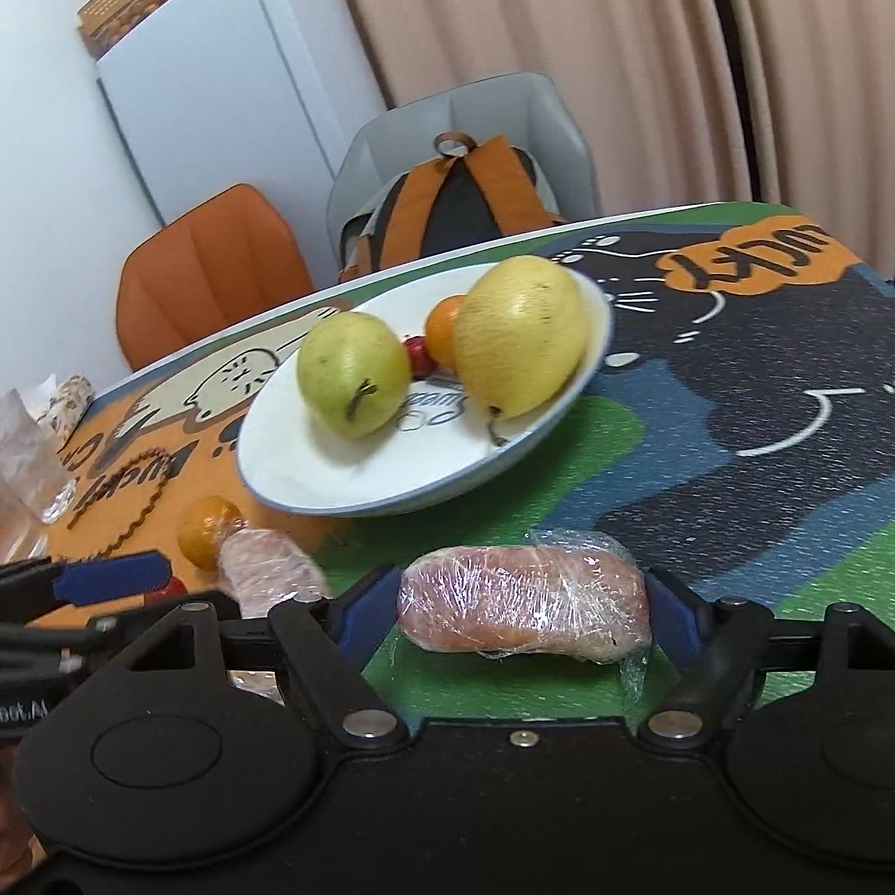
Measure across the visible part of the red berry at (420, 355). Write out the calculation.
Actual size ≈ 2.5 cm
Endpoints: (415, 336), (426, 377)
Size in the image = √((426 − 415)² + (377 − 336)²) = 42 px
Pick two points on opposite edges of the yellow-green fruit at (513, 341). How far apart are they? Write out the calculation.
Actual size ≈ 7.5 cm
Endpoints: (470, 397), (568, 270)
Size in the image = √((568 − 470)² + (397 − 270)²) = 160 px
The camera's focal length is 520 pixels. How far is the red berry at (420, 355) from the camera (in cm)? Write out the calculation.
Depth = focal length × actual size / size in the image = 520 × 2.5 / 42 = 31.0 cm
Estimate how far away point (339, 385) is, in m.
0.237
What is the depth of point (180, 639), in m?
0.076
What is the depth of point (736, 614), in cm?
9.0
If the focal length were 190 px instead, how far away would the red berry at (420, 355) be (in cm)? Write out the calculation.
Depth = focal length × actual size / size in the image = 190 × 2.5 / 42 = 11.3 cm
